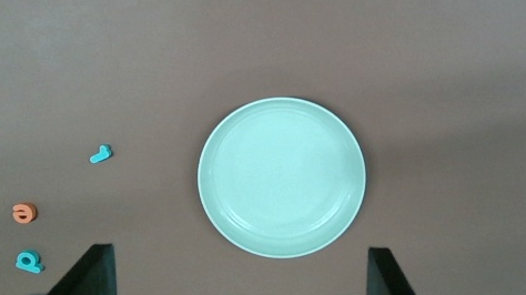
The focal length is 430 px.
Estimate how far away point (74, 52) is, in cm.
51.3
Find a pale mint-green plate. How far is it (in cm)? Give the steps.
Position in the image: (282, 176)
Opposite edges: (223, 120), (339, 235)
Span in the image = √((339 - 223)² + (235 - 120)²) = 163 px
True span ≈ 19.7 cm
Distance = focal length · true span / span in the image = 430 · 19.7 / 163 = 52.0 cm
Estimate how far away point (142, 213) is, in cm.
54.1
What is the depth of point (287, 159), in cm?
52.4
